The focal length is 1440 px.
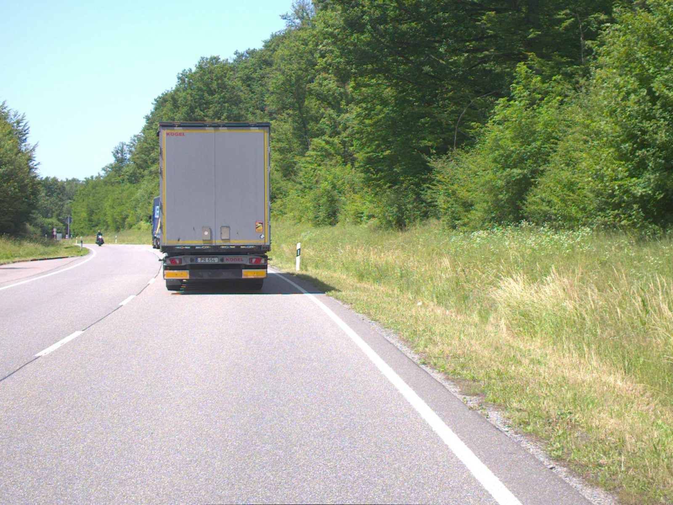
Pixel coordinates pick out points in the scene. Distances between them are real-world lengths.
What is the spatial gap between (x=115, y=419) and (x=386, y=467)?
10.00 feet

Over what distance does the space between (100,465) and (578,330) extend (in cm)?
1004

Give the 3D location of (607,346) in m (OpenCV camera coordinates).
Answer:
(3.04, 1.05, 16.25)

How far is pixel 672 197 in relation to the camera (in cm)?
2822

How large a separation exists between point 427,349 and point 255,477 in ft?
30.1

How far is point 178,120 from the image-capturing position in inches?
1270

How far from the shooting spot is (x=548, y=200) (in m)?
43.1

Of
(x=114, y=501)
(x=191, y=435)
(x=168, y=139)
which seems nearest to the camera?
(x=114, y=501)

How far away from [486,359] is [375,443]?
21.2 feet

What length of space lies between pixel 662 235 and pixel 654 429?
55.5ft

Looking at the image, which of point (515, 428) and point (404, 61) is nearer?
point (515, 428)

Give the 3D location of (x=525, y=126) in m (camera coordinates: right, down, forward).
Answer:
(6.01, -3.96, 45.80)

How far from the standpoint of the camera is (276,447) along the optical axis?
10017 mm

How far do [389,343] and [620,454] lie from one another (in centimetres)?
927

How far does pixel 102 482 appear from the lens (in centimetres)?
855

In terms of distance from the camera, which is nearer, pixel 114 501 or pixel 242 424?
pixel 114 501

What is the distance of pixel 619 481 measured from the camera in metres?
8.67

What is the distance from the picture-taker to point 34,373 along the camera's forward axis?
49.0 feet

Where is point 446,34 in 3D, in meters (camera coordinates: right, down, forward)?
(5.38, -10.63, 70.73)

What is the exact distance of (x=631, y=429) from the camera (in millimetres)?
10986

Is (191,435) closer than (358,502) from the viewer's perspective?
No

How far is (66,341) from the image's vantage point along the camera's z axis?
18935 millimetres

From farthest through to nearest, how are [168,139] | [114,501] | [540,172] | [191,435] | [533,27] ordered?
[533,27] > [540,172] > [168,139] > [191,435] > [114,501]
